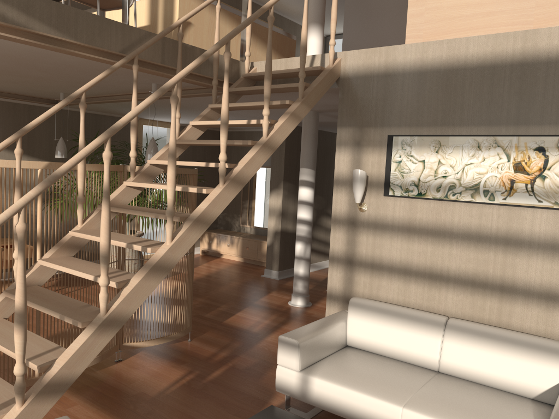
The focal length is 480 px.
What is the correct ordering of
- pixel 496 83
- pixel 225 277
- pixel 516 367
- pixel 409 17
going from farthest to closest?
pixel 225 277 → pixel 409 17 → pixel 496 83 → pixel 516 367

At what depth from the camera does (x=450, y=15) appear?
3.76m

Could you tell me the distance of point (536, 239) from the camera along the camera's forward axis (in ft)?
10.7

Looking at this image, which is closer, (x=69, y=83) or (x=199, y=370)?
(x=199, y=370)

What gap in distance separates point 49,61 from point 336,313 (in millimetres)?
3160

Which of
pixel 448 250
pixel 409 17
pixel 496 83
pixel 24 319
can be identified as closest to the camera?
pixel 24 319

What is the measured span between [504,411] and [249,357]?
7.26 feet

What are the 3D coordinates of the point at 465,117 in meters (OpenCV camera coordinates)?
(1.35, -0.67, 3.53)

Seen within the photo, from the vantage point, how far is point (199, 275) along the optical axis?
7398mm

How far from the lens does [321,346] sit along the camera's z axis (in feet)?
10.9

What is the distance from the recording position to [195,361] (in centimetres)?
413

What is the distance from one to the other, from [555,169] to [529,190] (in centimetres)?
20

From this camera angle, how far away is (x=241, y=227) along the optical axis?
366 inches

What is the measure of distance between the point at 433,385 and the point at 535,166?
1.60m

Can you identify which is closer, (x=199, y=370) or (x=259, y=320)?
(x=199, y=370)

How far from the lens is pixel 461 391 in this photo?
9.52 feet

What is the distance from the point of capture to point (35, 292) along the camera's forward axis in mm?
2965

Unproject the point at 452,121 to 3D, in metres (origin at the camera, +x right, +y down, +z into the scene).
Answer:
(1.28, -0.65, 3.58)

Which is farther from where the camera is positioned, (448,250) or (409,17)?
(409,17)

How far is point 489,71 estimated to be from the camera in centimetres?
342

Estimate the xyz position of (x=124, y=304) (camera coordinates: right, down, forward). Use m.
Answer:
(-0.82, 0.50, 2.57)

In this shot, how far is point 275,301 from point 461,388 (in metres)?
3.43

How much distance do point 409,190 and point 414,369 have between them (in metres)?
1.35
